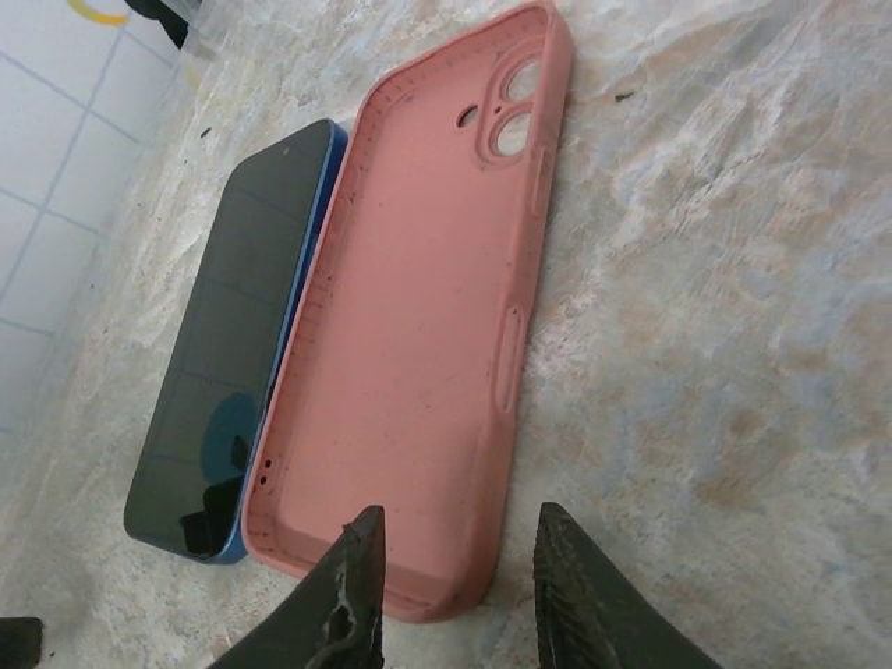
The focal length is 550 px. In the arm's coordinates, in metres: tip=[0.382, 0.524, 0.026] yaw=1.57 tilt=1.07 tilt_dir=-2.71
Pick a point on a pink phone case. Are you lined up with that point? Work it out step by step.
Pink phone case: at (395, 404)
Spot straight below the gripper: (487, 538)
Error right in the image ≈ -0.028 m
Error up in the image ≈ 0.033 m
Image right, in the arm's axes = (cos(yaw), sin(yaw)) = (cos(1.57), sin(1.57)) = (0.001, 1.000)
Image up, in the arm's axes = (-sin(yaw), cos(yaw)) = (-1.000, 0.001)
Move = error right * image right + error up * image up = -0.028 * (0.001, 1.000) + 0.033 * (-1.000, 0.001) = (-0.033, -0.028) m
Goal = tip + move = (0.382, 0.524) + (-0.033, -0.028) = (0.349, 0.496) m
Distance to move = sqrt((-0.033)^2 + (-0.028)^2) = 0.043 m
Lined up (within 0.02 m)? 0.043 >= 0.02, so no
